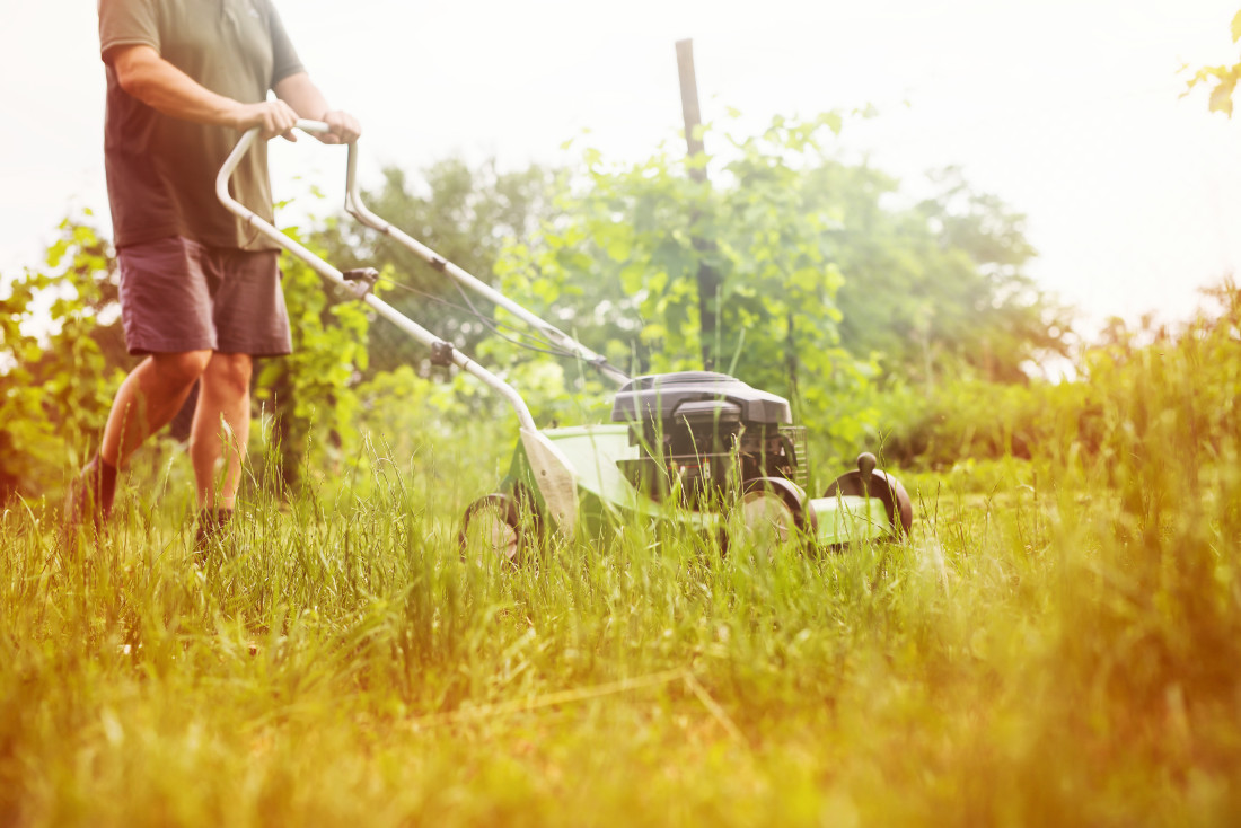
(1) How much distance lies between the black engine cover @ (703, 433) and the wooden stake @ (698, 174), point to point? Report lengths in metres.
Solution: 2.06 meters
(2) I'd like the distance from the camera to the black engine cover @ (703, 433). Report lengths in metres.
Solution: 2.75 meters
(3) Now find how far point (662, 319) is from point (170, 3). Report lengths in metres.
Solution: 2.12 meters
(4) Quick one: depth of point (662, 319)? Report lengths in metres.
Solution: 4.55 meters
(5) So how far away from us is the wooden stake @ (698, 174) in this picture? Report lengths in metres.
Solution: 4.57 meters
(6) dist point (144, 153) to point (683, 344)? Report lengths in metres.
Solution: 2.13 meters
(7) quick check: point (144, 153) or point (683, 344) closer to cam?
Solution: point (144, 153)
(8) From the camera, how far is point (170, 3)? Report lengths in metres.
Solution: 3.00 meters
